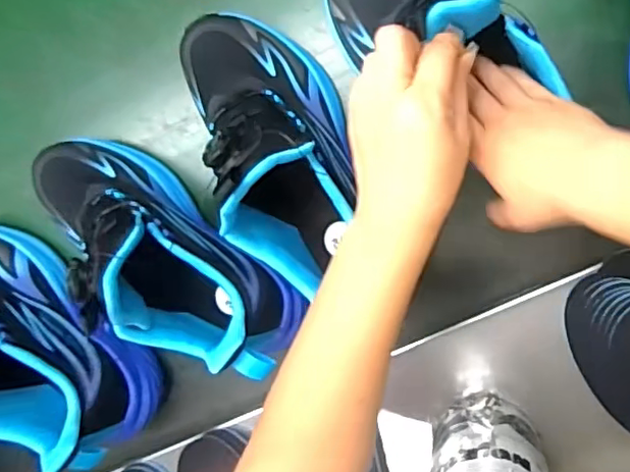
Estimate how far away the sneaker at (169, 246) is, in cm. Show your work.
Edges: (42, 149), (268, 375)
Actual size across the view ≈ 23.2 cm
Apparent size = √((268 − 42)² + (375 − 149)²) = 320 px
Focal length ≈ 600 px
Depth = focal length × actual size / apparent size = 600 × 23.2 / 320 = 43.5 cm
